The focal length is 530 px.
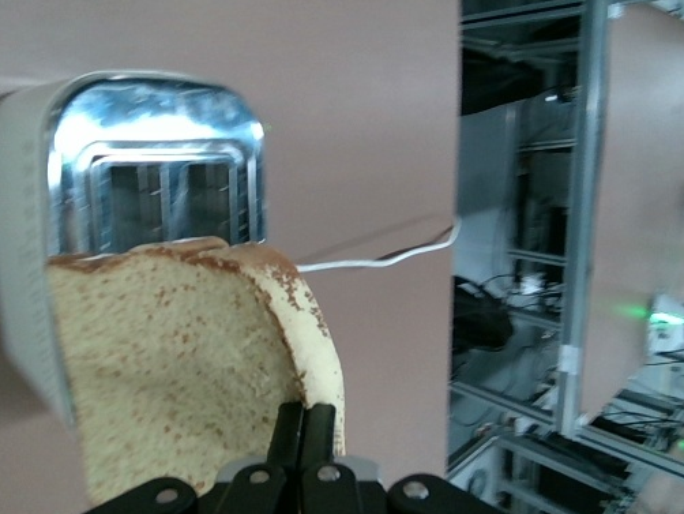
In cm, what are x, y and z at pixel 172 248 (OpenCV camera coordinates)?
(-5.9, -0.3, 18.2)

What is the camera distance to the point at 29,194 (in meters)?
0.31

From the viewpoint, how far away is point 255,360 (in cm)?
16.5

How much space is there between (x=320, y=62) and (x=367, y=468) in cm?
58.0

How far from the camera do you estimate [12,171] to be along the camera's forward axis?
34.1 cm

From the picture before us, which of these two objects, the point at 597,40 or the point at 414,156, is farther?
the point at 597,40

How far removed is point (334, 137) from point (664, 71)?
1.35 metres

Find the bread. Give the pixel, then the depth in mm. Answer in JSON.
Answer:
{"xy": [183, 367], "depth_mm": 182}

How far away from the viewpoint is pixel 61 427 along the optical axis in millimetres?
493

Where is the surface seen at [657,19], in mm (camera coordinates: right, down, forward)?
(868, -652, 1416)

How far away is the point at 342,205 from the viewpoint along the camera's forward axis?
0.70 meters

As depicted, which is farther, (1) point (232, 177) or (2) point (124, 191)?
(1) point (232, 177)

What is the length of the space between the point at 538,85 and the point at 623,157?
1.030ft

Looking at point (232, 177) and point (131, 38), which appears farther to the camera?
point (131, 38)

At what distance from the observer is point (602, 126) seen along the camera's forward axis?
4.198 feet

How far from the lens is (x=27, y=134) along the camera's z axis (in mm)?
306

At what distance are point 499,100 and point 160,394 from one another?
4.867 feet

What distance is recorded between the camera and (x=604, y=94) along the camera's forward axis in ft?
4.13
